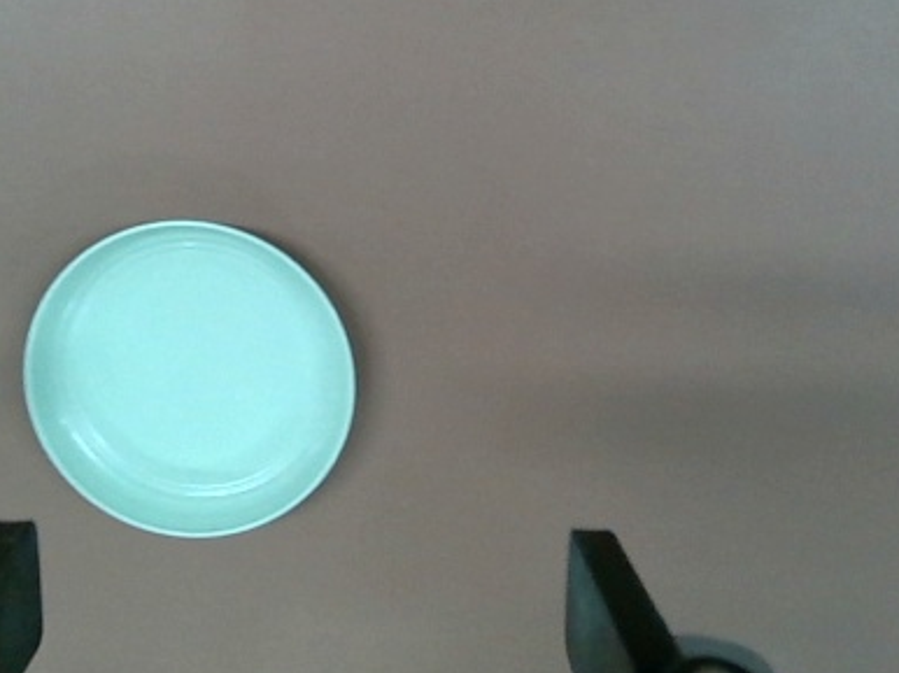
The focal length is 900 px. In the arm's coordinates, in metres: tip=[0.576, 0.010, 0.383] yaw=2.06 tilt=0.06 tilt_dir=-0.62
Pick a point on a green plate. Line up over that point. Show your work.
Green plate: at (189, 380)
Spot straight below the gripper: (379, 228)
Offset right in the image ≈ -0.119 m
Offset up in the image ≈ -0.093 m
Image right, in the arm's axes = (cos(yaw), sin(yaw)) = (cos(2.06), sin(2.06)) = (-0.470, 0.883)
Image up, in the arm's axes = (-sin(yaw), cos(yaw)) = (-0.883, -0.470)
Move = offset right × image right + offset up × image up = -0.119 × (-0.470, 0.883) + (-0.093) × (-0.883, -0.470) = (0.138, -0.061) m
Goal = tip + move = (0.576, 0.010) + (0.138, -0.061) = (0.714, -0.051) m
Length of the move = √(0.138² + (-0.061)²) = 0.151 m
Already lined up (within 0.02 m)? 0.151 ≥ 0.02, so no
